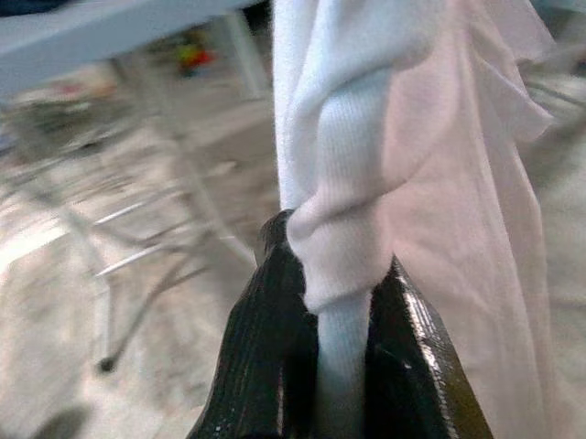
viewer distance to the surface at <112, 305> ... 1.021m
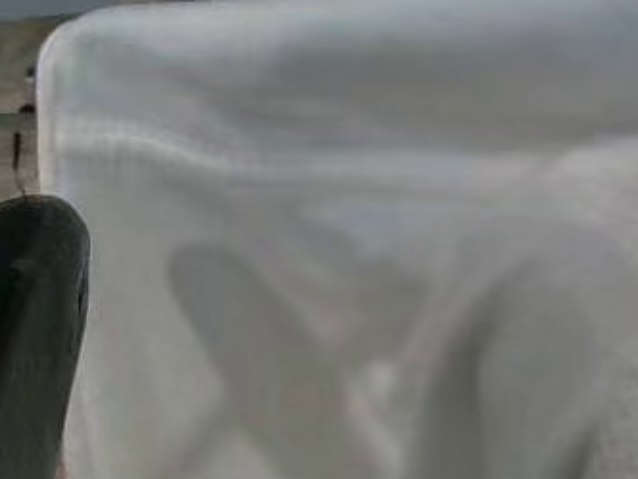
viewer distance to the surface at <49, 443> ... 0.081m
